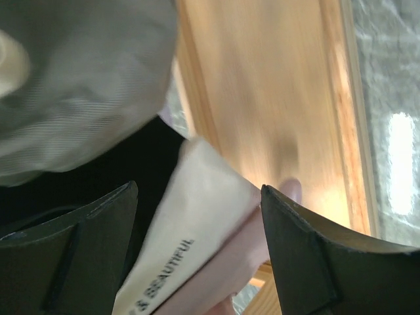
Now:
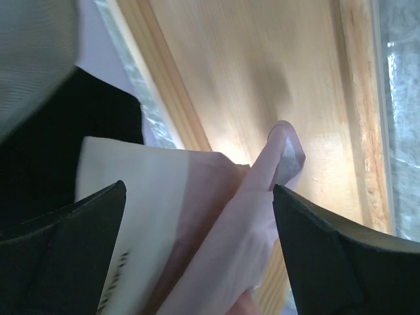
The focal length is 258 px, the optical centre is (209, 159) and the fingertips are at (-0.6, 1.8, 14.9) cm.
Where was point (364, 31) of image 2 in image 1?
[348, 108]
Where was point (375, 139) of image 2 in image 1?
[359, 187]
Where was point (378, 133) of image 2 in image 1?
[361, 182]
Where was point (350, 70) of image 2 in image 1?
[340, 135]
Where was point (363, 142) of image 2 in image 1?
[350, 189]
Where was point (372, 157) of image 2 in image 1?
[357, 202]
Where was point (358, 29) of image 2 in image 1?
[345, 107]
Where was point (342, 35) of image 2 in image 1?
[335, 110]
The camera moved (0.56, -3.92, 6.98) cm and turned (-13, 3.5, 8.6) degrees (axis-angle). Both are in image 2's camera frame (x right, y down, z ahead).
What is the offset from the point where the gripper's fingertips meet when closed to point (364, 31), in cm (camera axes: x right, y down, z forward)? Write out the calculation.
Match in image 1: (348, 108)
Lens distortion: small
Corrected for the turn = (348, 108) rotated by (13, -3.5, -8.6) degrees = (325, 25)
Shift in x = 325 − 364 = -39 px
Pixels from centre = 325 − 209 = 116 px
Depth = (focal length × move right − pixels from centre × move ahead) ÷ shift = (258 × 0.56 − 116 × 6.98) ÷ (-39) = (144.48 − 809.68) ÷ (-39) = -665.2 ÷ (-39) = 17.1 cm
Right of the camera ≈ 10.5 cm
Down from the camera ≈ -8.6 cm
From the fingertips = (right, down, depth) − fingertips = (10.5, -8.6, 17.1) − (-0.6, 1.8, 14.9) = (11.1, -10.4, 2.2) cm
Is that point where the fingertips would close? no
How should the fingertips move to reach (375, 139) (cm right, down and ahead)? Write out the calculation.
Match in image 1: (359, 187)
Lens distortion: small
Corrected for the turn = (359, 187) rotated by (13, -3.5, -8.6) degrees = (338, 107)
Shift in x = 338 − 375 = -37 px
Pixels from centre = 338 − 209 = 129 px
Depth = (focal length × move right − pixels from centre × move ahead) ÷ shift = (258 × 0.56 − 129 × 6.98) ÷ (-37) = (144.48 − 900.42) ÷ (-37) = -755.94 ÷ (-37) = 20.4 cm
Right of the camera ≈ 13.3 cm
Down from the camera ≈ -1.6 cm
From the fingertips = (right, down, depth) − fingertips = (13.3, -1.6, 20.4) − (-0.6, 1.8, 14.9) = (13.9, -3.4, 5.5) cm
Is that point where the fingertips would close? no
